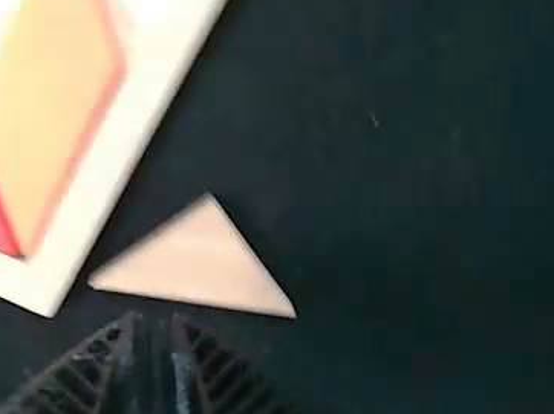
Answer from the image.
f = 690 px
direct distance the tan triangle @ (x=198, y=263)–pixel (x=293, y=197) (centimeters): 3
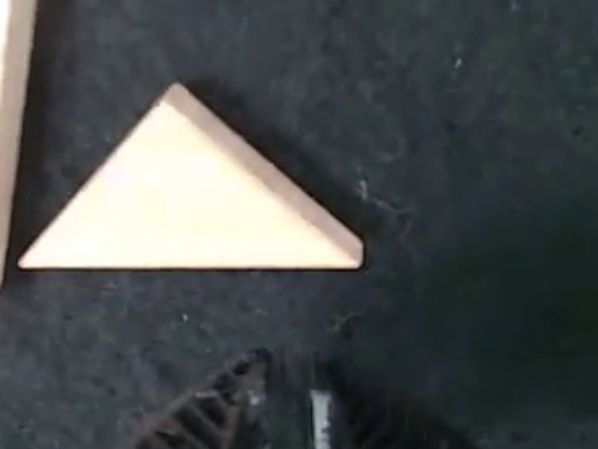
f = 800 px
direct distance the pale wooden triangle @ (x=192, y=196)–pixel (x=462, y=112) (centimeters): 4
